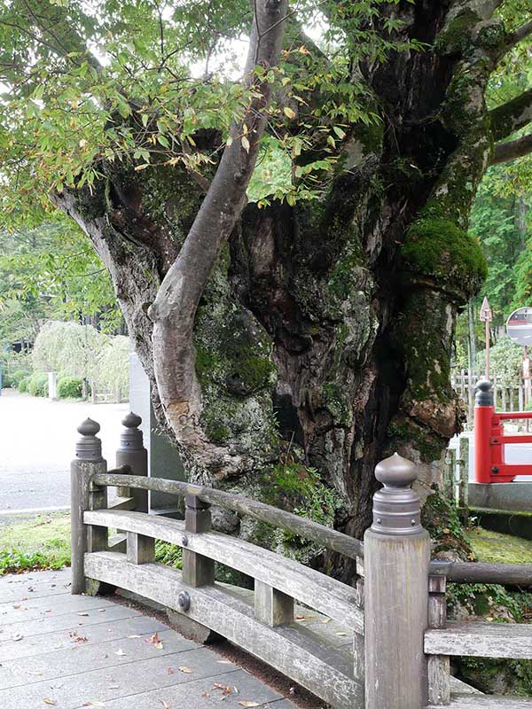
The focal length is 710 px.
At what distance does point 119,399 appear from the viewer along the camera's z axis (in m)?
35.2

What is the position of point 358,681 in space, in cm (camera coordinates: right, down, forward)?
(40, 143, 310)

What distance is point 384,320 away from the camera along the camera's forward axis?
6.32 meters

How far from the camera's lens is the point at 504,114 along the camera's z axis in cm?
719

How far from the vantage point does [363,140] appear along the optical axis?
20.0ft

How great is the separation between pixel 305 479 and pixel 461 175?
3097 millimetres

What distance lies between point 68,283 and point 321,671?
23.6 feet

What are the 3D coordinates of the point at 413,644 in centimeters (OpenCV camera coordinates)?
(57, 111, 272)

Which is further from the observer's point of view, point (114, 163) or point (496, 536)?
point (496, 536)

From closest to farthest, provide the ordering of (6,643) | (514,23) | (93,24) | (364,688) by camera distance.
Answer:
(364,688) → (6,643) → (93,24) → (514,23)

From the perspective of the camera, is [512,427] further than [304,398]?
Yes

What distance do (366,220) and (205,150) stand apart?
61.0 inches

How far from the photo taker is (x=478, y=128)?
651cm

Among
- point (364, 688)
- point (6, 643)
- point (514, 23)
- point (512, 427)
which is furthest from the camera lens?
point (512, 427)

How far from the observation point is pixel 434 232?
19.6 ft

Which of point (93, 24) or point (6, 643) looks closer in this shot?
point (6, 643)

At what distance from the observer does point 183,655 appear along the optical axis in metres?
4.11

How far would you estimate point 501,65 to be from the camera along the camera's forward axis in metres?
8.19

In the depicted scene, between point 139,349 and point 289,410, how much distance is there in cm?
133

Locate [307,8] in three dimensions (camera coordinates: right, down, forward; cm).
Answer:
(30, -251, 515)

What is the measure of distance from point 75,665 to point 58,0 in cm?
381

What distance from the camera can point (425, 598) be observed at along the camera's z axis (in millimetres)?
2758

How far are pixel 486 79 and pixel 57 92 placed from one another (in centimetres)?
413
